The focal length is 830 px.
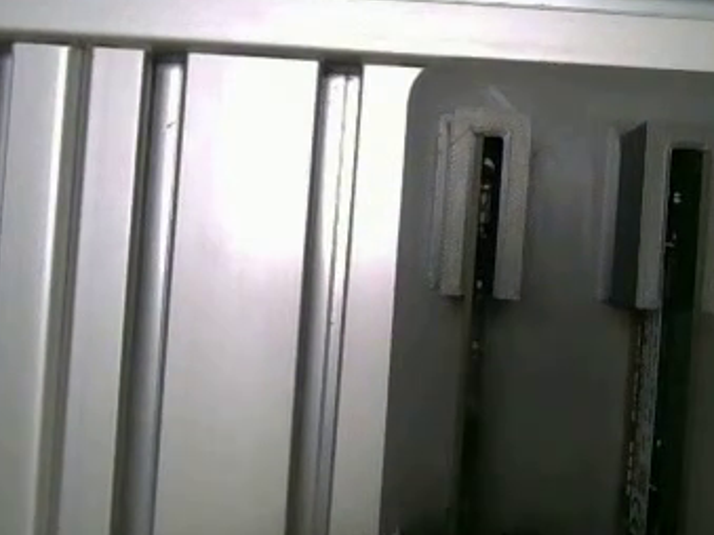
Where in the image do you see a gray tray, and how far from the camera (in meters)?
(550, 430), 0.172 meters

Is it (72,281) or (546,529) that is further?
(72,281)

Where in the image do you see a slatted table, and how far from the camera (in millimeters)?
(47,365), 194 millimeters

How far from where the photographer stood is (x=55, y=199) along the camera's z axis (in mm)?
193

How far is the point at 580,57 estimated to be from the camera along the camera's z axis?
0.178 meters

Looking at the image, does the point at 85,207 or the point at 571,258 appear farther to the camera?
the point at 85,207

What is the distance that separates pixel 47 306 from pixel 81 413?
0.026 metres

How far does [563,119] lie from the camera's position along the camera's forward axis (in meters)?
0.172

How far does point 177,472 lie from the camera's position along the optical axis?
0.625 feet

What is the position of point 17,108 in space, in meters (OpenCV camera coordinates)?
(-0.078, -0.037, 0.193)

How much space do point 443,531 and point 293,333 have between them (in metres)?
0.054

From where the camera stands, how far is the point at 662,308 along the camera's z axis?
0.154 metres

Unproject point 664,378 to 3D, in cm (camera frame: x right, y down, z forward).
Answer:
(5.8, 2.1, 15.4)

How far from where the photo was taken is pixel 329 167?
0.620ft

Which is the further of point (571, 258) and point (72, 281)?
point (72, 281)

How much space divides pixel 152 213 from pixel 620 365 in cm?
10.9

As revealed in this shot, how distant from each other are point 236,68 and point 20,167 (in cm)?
5.5

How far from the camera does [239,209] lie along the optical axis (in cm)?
18.9

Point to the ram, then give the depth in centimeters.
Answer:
[477,409], 17.4 centimeters

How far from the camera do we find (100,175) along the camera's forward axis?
0.192 meters
